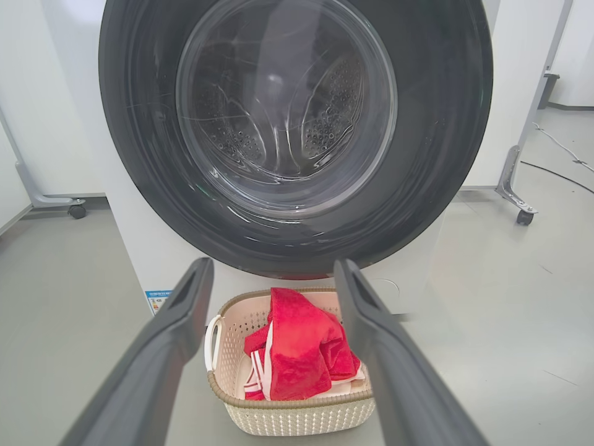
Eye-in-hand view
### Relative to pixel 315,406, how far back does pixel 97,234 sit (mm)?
620 mm

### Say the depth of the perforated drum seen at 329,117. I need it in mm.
474 mm

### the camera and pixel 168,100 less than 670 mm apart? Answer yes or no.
yes

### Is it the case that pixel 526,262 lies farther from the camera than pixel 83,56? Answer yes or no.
yes

